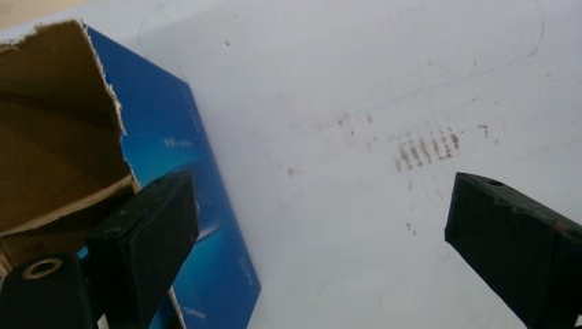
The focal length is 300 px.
The surface at (511, 155) and the surface at (39, 110): distance?
A) 0.447 m B) 0.208 m
A)
Given the surface at (151, 48) and the surface at (39, 110), return the one farther from the camera.
A) the surface at (151, 48) B) the surface at (39, 110)
A)
Next, the distance between the surface at (151, 48) and the surface at (537, 150).
A) 0.204 m B) 0.096 m C) 0.432 m D) 0.915 m
C)
